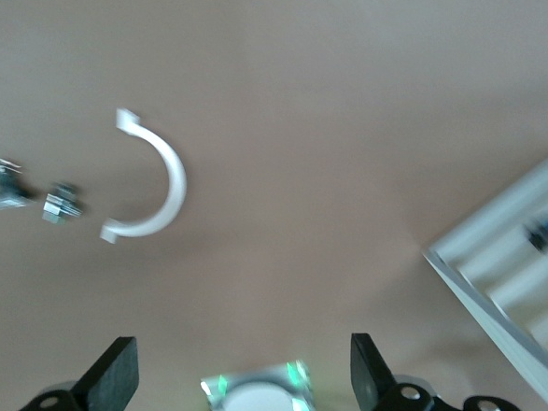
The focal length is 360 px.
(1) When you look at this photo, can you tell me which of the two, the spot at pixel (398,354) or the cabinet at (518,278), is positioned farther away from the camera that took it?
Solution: spot at pixel (398,354)
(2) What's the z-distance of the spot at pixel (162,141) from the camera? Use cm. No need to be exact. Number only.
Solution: 51
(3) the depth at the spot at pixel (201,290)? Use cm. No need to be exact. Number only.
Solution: 60
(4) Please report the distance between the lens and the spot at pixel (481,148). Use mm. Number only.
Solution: 549
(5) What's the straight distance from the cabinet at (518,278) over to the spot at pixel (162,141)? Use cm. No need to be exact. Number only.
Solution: 50
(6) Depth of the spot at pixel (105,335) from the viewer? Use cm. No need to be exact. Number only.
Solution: 61
